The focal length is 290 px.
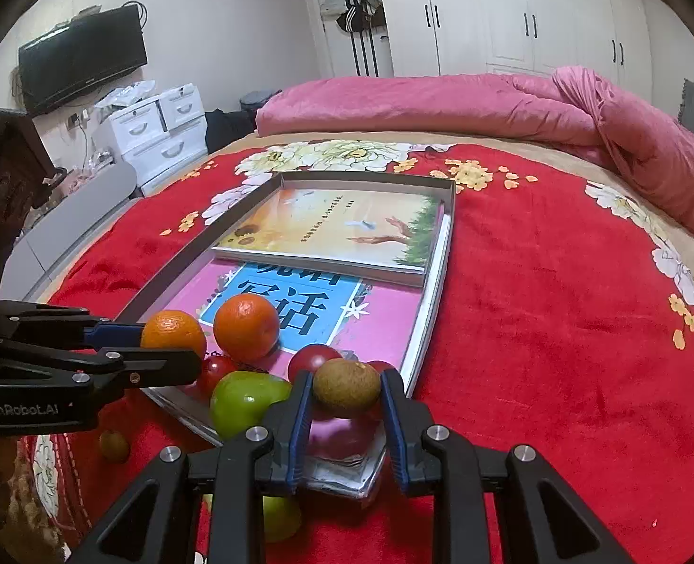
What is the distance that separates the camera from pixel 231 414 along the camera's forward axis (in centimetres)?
10.6

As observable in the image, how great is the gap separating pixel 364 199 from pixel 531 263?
0.605ft

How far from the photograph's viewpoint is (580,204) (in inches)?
9.92

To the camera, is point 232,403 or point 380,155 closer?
point 232,403

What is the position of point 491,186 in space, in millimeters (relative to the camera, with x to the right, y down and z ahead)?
(171, -117, 304)

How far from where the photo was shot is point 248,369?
16.8cm

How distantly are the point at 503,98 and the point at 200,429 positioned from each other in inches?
30.33

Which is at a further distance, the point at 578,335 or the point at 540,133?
the point at 540,133

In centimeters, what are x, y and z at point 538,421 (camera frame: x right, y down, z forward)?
(10.4, 7.3, 11.8)

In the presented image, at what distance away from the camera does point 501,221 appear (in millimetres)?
251

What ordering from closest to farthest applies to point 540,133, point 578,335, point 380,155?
point 578,335
point 380,155
point 540,133

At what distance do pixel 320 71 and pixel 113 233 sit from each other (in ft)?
11.088

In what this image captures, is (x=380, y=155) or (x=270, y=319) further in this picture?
(x=380, y=155)

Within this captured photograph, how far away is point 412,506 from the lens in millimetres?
101

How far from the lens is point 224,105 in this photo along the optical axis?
1.798 meters

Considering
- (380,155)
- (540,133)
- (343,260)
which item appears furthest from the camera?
(540,133)

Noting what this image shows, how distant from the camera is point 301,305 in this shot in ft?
0.688

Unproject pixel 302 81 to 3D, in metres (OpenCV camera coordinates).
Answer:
(-0.469, -2.143, 2.526)

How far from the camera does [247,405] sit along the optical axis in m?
0.107

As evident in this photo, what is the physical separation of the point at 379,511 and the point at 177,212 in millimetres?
448

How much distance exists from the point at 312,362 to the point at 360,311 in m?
0.068

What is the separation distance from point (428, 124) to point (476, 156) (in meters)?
0.259

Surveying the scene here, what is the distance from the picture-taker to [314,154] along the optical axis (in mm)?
462
